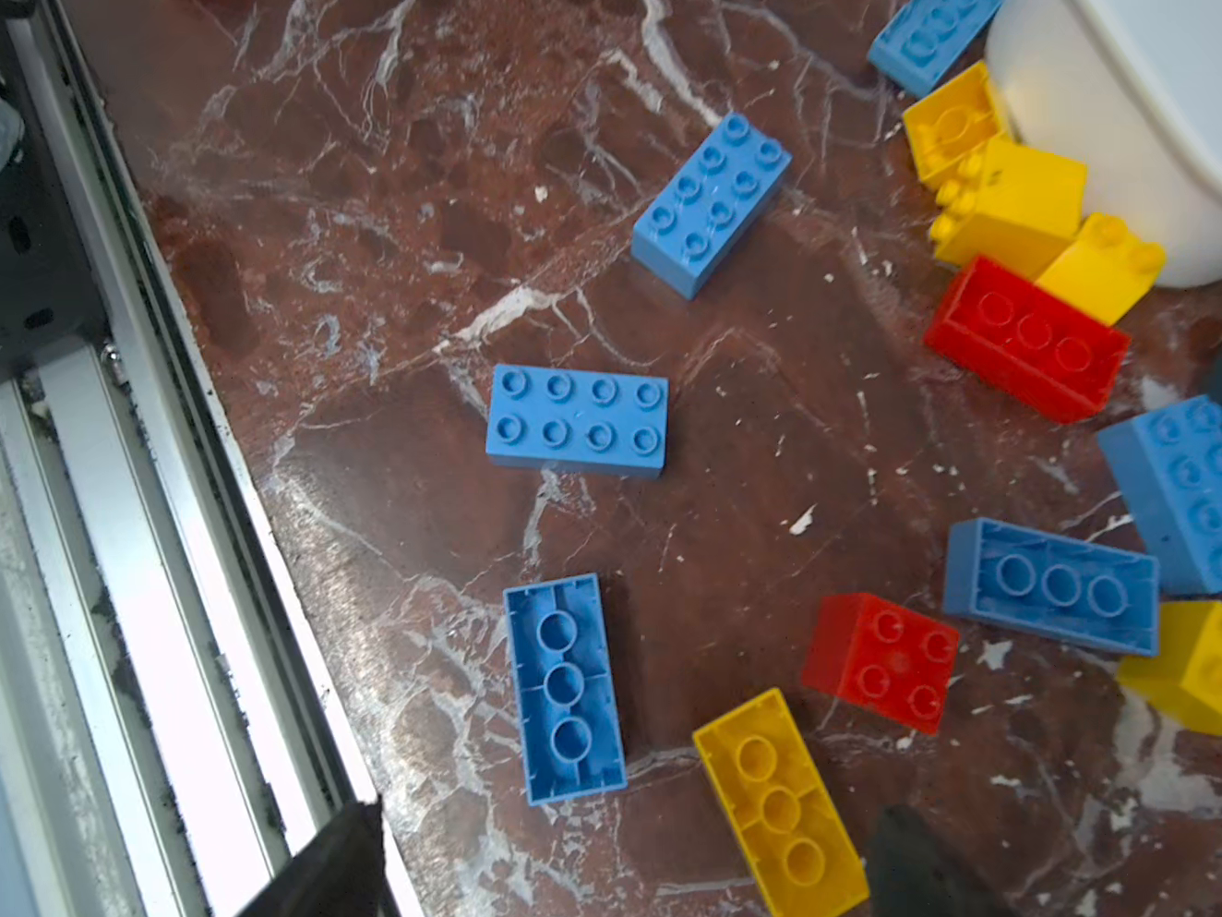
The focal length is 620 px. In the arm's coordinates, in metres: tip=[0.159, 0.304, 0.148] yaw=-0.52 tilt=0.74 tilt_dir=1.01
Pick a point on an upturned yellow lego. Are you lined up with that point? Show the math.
Upturned yellow lego: at (777, 814)
Where the gripper would land, going straight down: (609, 738)
Error right in the image ≈ 0.055 m
Error up in the image ≈ -0.022 m
Image right, in the arm's axes = (cos(yaw), sin(yaw)) = (cos(-0.52), sin(-0.52)) = (0.868, -0.497)
Image up, in the arm's axes = (-sin(yaw), cos(yaw)) = (0.497, 0.868)
Move = error right × image right + error up × image up = 0.055 × (0.868, -0.497) + (-0.022) × (0.497, 0.868) = (0.037, -0.046) m
New position = tip + move = (0.159, 0.304) + (0.037, -0.046) = (0.196, 0.258) m
Distance to move = √(0.037² + (-0.046)²) = 0.059 m
Lined up (within 0.02 m)? 0.059 ≥ 0.02, so no
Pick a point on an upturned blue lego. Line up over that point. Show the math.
Upturned blue lego: at (564, 688)
Where the gripper would land, going straight down: (609, 738)
Error right in the image ≈ -0.015 m
Error up in the image ≈ 0.014 m
Image right, in the arm's axes = (cos(yaw), sin(yaw)) = (cos(-0.52), sin(-0.52)) = (0.868, -0.497)
Image up, in the arm's axes = (-sin(yaw), cos(yaw)) = (0.497, 0.868)
Move = error right × image right + error up × image up = -0.015 × (0.868, -0.497) + 0.014 × (0.497, 0.868) = (-0.006, 0.020) m
New position = tip + move = (0.159, 0.304) + (-0.006, 0.020) = (0.153, 0.324) m
Distance to move = √((-0.006)² + 0.020²) = 0.021 m
Lined up already (within 0.02 m)? 0.021 ≥ 0.02, so no
